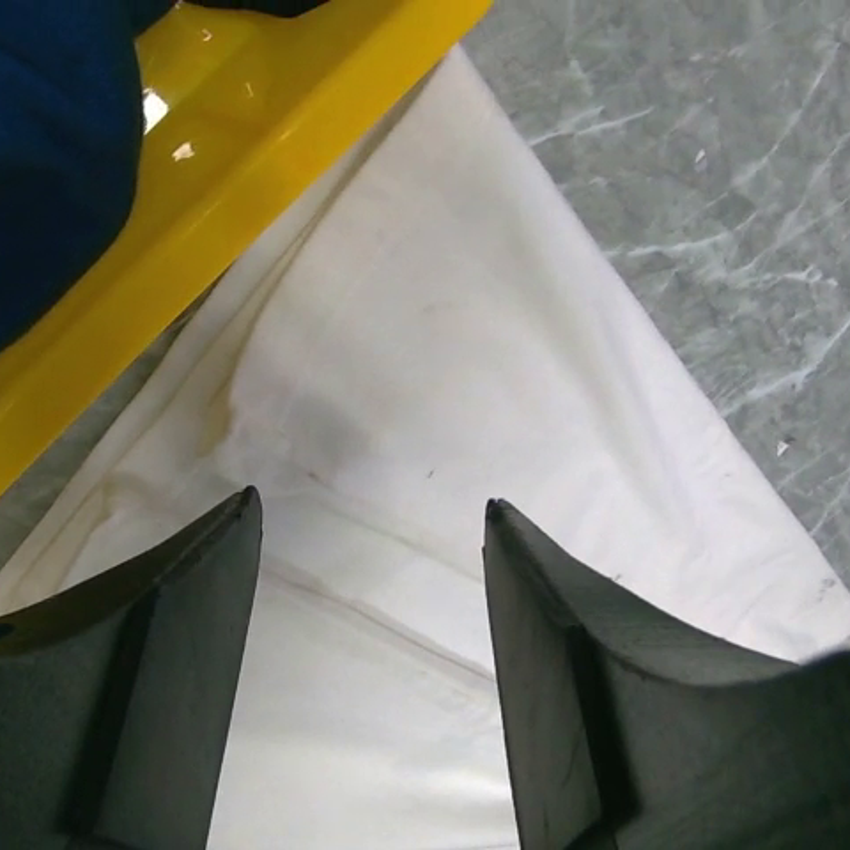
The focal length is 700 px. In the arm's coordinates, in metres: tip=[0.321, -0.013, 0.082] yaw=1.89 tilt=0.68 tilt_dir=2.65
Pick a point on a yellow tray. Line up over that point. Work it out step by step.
Yellow tray: at (257, 98)
Spot straight below the gripper: (259, 401)
Error right in the picture ≈ -0.009 m
Error up in the picture ≈ 0.081 m
Picture right, in the arm's axes = (cos(yaw), sin(yaw)) = (cos(1.89), sin(1.89)) = (-0.314, 0.949)
Picture up, in the arm's axes = (-sin(yaw), cos(yaw)) = (-0.949, -0.314)
Move = error right × picture right + error up × picture up = -0.009 × (-0.314, 0.949) + 0.081 × (-0.949, -0.314) = (-0.074, -0.034) m
Goal = tip + move = (0.321, -0.013) + (-0.074, -0.034) = (0.247, -0.047) m
Length of the move = √((-0.074)² + (-0.034)²) = 0.081 m
Lined up to begin with (within 0.02 m)? 0.081 ≥ 0.02, so no
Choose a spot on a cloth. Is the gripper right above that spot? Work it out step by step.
Cloth: at (427, 349)
Spot straight below the gripper: (259, 401)
Error right in the picture ≈ 0.056 m
Error up in the picture ≈ 0.008 m
Picture right, in the arm's axes = (cos(yaw), sin(yaw)) = (cos(1.89), sin(1.89)) = (-0.314, 0.949)
Picture up, in the arm's axes = (-sin(yaw), cos(yaw)) = (-0.949, -0.314)
Move = error right × picture right + error up × picture up = 0.056 × (-0.314, 0.949) + 0.008 × (-0.949, -0.314) = (-0.025, 0.051) m
Goal = tip + move = (0.321, -0.013) + (-0.025, 0.051) = (0.296, 0.038) m
Length of the move = √((-0.025)² + 0.051²) = 0.057 m
Lined up (within 0.02 m)? 0.057 ≥ 0.02, so no
